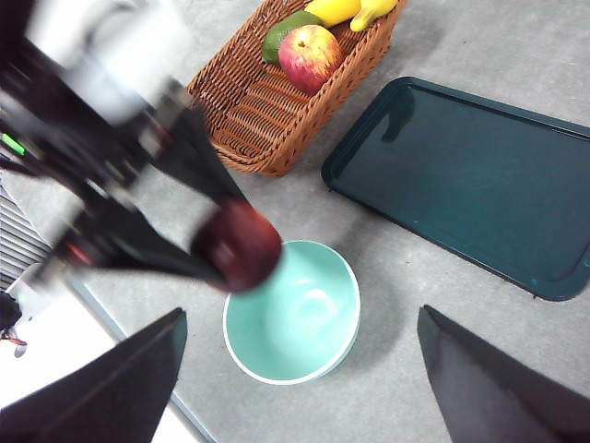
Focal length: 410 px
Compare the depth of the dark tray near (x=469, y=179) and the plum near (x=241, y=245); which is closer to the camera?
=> plum
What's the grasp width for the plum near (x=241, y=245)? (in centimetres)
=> 5
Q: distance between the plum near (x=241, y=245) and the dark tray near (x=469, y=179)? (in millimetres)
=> 259
